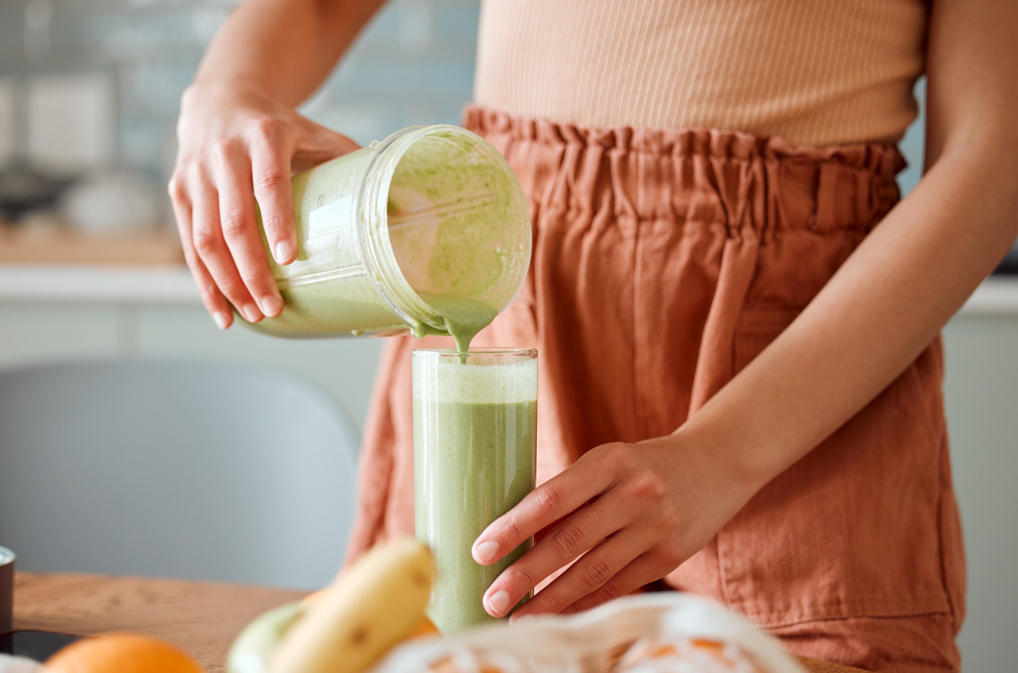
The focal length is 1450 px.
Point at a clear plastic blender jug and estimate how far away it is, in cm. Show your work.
Position in the image: (402, 235)
Opposite edges: (252, 325), (516, 182)
Size in the image = √((516 - 252)² + (325 - 182)²) = 300 px
Real size ≈ 16.6 cm
Depth = focal length · real size / size in the image = 1450 · 16.6 / 300 = 80.2 cm
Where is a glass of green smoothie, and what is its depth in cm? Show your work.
Position in the image: (471, 465)
Opposite edges: (454, 631), (481, 348)
Size in the image = √((481 - 454)² + (631 - 348)²) = 284 px
Real size ≈ 15.4 cm
Depth = focal length · real size / size in the image = 1450 · 15.4 / 284 = 78.6 cm
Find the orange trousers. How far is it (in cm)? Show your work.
Position in the image: (681, 337)
Opposite edges: (477, 108), (956, 668)
Size in the image = √((956 - 477)² + (668 - 108)²) = 737 px
Real size ≈ 48.7 cm
Depth = focal length · real size / size in the image = 1450 · 48.7 / 737 = 95.8 cm
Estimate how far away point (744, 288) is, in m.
0.940
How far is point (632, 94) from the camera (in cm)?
98.4
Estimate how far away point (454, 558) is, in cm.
78.2
